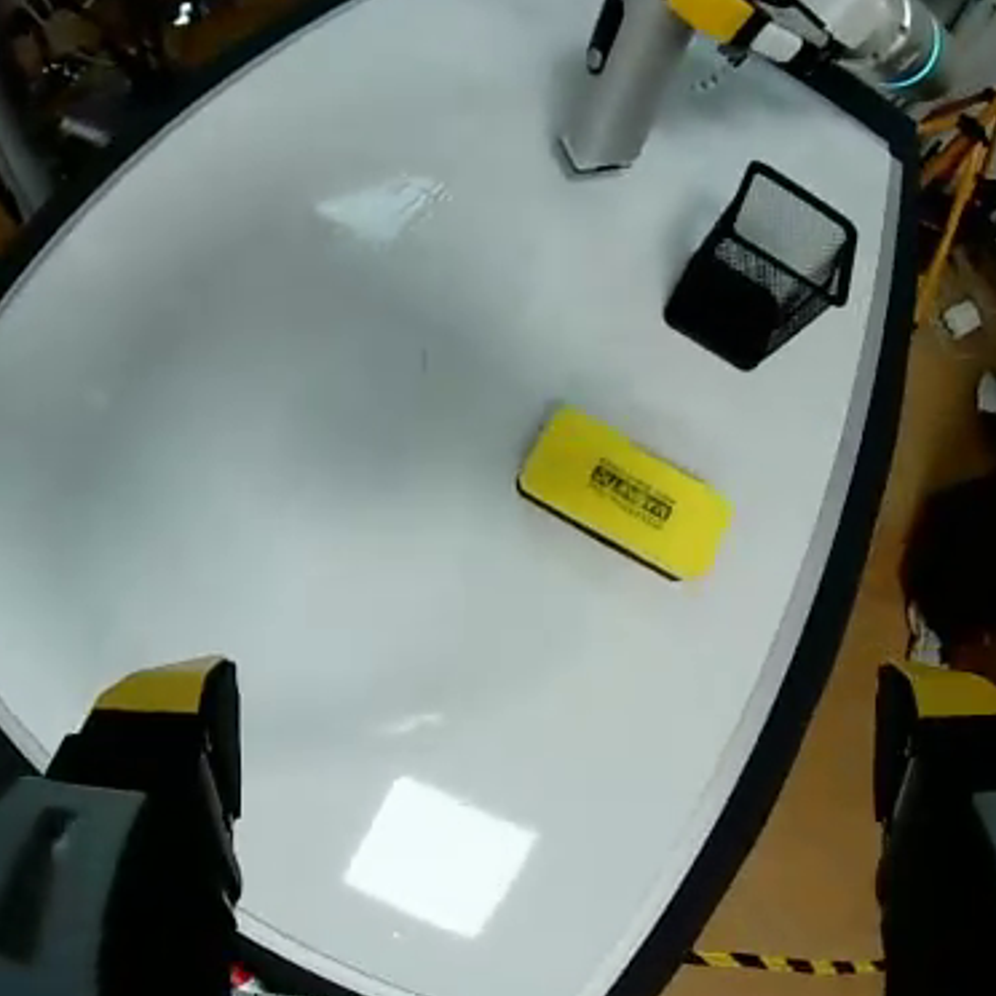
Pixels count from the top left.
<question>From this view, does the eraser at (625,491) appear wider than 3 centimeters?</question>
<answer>yes</answer>
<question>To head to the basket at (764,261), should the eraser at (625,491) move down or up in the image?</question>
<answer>up</answer>
